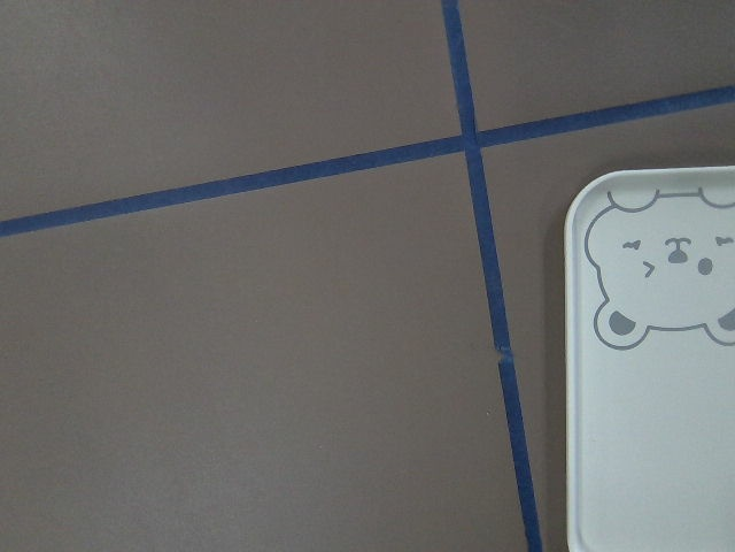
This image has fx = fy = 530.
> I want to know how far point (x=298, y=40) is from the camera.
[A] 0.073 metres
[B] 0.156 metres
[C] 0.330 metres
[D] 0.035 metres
[C]
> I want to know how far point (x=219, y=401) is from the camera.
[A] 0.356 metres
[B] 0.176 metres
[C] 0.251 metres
[A]
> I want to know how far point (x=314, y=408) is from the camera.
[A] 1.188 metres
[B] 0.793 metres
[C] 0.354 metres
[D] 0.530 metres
[C]
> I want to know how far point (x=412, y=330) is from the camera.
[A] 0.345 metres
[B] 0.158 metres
[A]
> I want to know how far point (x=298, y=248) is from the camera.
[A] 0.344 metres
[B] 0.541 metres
[A]
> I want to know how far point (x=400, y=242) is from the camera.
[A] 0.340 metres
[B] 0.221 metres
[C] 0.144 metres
[A]
